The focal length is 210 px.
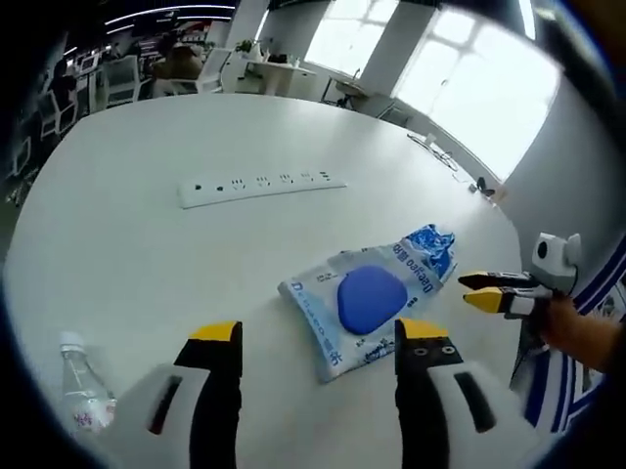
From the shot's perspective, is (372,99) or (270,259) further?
(372,99)

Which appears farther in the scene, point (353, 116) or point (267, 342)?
point (353, 116)

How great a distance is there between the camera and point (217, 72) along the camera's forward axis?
1495 mm

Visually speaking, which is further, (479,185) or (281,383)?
(479,185)

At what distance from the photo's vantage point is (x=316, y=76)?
276.8 centimetres

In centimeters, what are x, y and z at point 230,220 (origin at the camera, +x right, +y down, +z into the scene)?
(-11.1, -1.5, 24.3)

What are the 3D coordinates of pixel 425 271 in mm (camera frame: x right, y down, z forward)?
(158, 57, 271)

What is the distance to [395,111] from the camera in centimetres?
191.7

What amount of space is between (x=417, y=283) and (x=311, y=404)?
0.211 metres

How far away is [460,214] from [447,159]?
0.920 m

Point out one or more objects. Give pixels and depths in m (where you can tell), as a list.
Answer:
- white power strip (259, 187): 0.302 m
- blue tissue pack (429, 243): 0.336 m
- water bottle (84, 395)
- white table (148, 253): 0.170 m

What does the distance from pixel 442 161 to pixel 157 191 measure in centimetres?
138.0

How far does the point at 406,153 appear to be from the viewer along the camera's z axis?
76.2cm

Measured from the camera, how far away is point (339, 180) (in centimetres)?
39.6

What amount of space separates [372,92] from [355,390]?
312.6 cm

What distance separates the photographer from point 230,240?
0.224 m

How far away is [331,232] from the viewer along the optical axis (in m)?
0.293

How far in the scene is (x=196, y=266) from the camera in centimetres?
18.8
